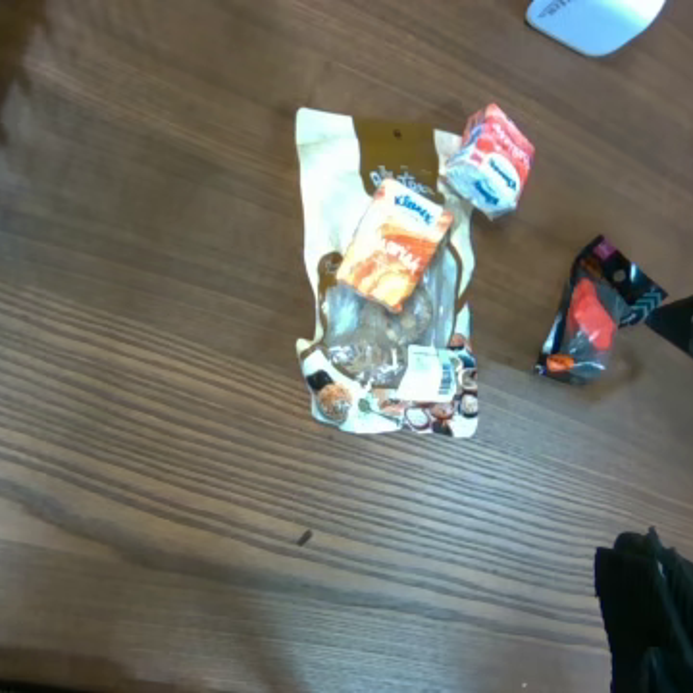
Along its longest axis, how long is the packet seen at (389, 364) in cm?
22.4 centimetres

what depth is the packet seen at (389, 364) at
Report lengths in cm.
43.4 centimetres

